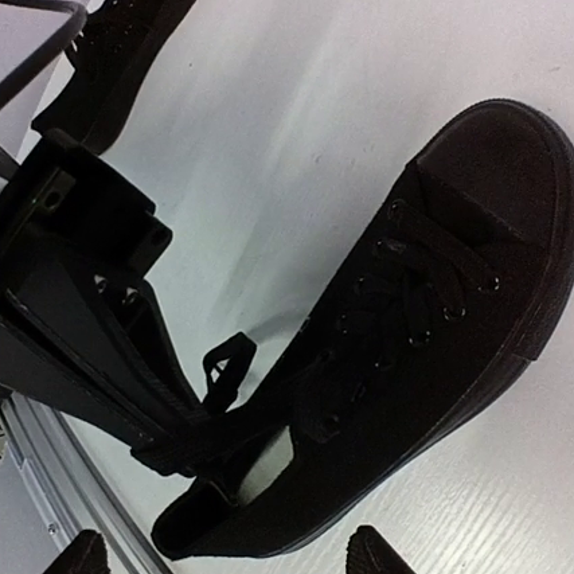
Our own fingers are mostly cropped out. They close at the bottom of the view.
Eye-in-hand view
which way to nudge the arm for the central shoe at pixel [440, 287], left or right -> right
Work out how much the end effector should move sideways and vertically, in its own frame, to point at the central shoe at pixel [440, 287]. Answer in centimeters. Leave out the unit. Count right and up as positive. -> (7.4, 2.8)
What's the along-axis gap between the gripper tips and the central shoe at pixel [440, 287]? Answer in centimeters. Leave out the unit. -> 8.2
